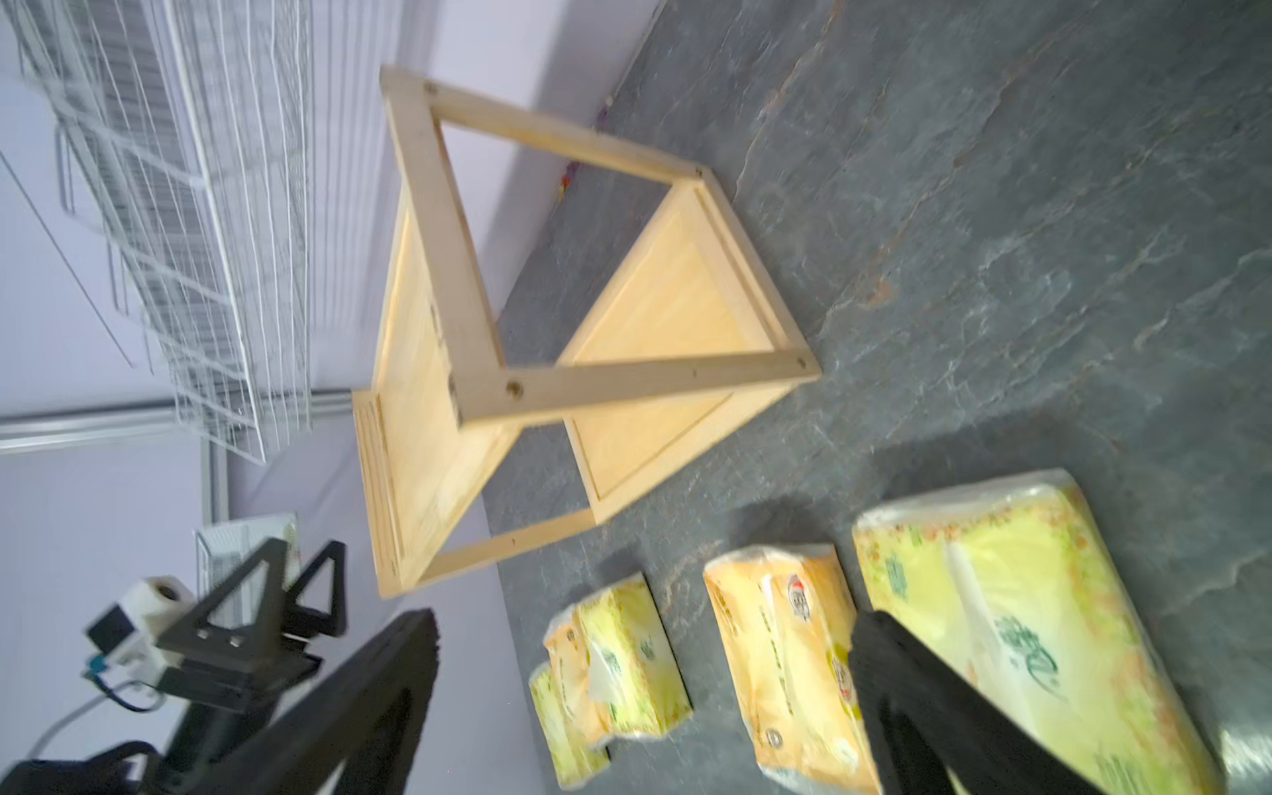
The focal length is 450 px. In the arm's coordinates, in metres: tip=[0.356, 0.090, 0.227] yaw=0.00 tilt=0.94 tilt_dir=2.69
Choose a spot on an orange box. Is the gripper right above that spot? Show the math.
Orange box: pixel (783, 660)
Going straight down, the gripper lands at: (976, 467)
Offset right in the image ≈ -0.083 m
Offset up in the image ≈ -0.131 m
Image right, in the arm's axes = (cos(yaw), sin(yaw)) = (cos(0.00), sin(0.00)) = (1.000, 0.000)
Image up, in the arm's axes = (-sin(yaw), cos(yaw)) = (0.000, 1.000)
Move = offset right · image right + offset up · image up = -0.083 · (1.000, 0.000) + (-0.131) · (0.000, 1.000) = (-0.083, -0.131) m
Goal = tip + move = (0.356, 0.090) + (-0.083, -0.131) = (0.273, -0.041) m
Length of the move = √((-0.083)² + (-0.131)²) = 0.155 m
Lined up (within 0.02 m)? 0.155 ≥ 0.02, so no
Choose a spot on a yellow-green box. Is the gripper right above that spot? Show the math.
Yellow-green box: pixel (1018, 591)
Going straight down, the gripper lands at: (976, 467)
Offset right in the image ≈ 0.028 m
Offset up in the image ≈ -0.037 m
Image right, in the arm's axes = (cos(yaw), sin(yaw)) = (cos(0.00), sin(0.00)) = (1.000, 0.000)
Image up, in the arm's axes = (-sin(yaw), cos(yaw)) = (0.000, 1.000)
Move = offset right · image right + offset up · image up = 0.028 · (1.000, 0.000) + (-0.037) · (0.000, 1.000) = (0.028, -0.037) m
Goal = tip + move = (0.356, 0.090) + (0.028, -0.037) = (0.384, 0.053) m
Length of the move = √(0.028² + (-0.037)²) = 0.046 m
Lined up (within 0.02 m)? 0.046 ≥ 0.02, so no
